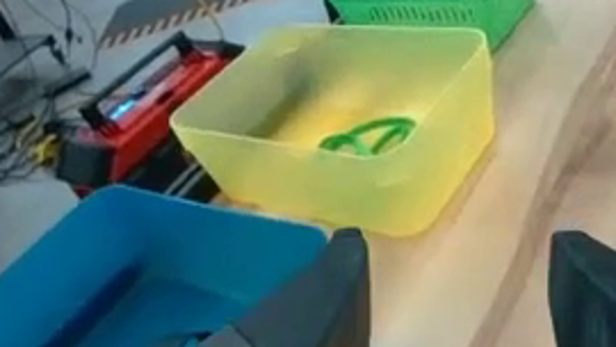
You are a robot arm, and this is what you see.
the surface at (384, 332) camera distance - 0.37 metres
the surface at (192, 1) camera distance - 3.41 metres
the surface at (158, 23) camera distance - 3.32 metres
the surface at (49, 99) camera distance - 3.08 metres
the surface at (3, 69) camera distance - 3.22 metres
